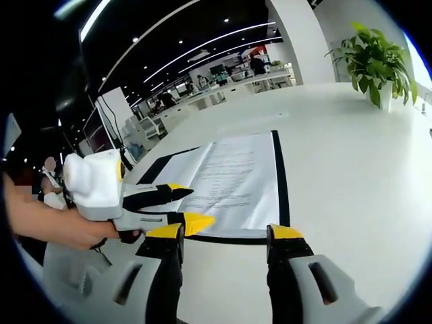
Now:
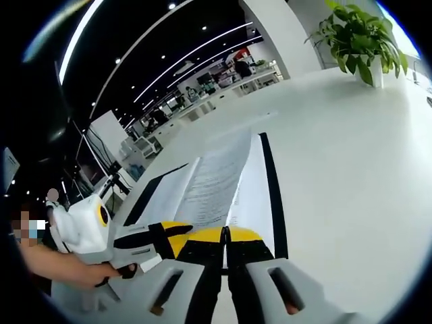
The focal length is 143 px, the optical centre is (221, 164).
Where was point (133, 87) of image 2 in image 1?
[145, 67]
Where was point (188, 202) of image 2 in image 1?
[201, 180]
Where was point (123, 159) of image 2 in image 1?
[125, 137]
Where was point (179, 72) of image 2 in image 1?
[193, 59]
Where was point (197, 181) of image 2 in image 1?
[210, 162]
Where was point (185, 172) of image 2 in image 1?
[198, 154]
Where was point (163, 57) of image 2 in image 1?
[180, 42]
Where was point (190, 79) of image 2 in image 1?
[203, 67]
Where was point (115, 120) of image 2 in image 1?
[122, 97]
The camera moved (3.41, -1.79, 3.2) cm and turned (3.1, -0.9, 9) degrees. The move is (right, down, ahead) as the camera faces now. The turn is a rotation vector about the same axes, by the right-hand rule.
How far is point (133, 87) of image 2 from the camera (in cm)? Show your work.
In image 1: (145, 67)
Lens distortion: too large to triangulate
Depth by eye ~ 364.8 cm
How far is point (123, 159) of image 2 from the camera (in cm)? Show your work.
In image 1: (125, 137)
Lens distortion: too large to triangulate
Depth by eye ~ 347.7 cm
